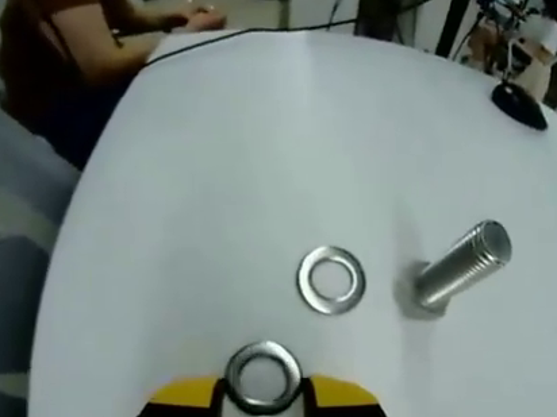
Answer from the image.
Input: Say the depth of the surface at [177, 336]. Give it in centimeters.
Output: 12.2 centimeters
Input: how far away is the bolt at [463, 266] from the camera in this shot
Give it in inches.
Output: 3.7 inches
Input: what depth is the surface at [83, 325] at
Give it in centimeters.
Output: 12.0 centimeters
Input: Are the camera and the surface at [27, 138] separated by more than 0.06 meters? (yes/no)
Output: Yes
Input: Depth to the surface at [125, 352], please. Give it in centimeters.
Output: 11.5 centimeters
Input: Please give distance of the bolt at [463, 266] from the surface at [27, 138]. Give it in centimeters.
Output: 26.9 centimeters
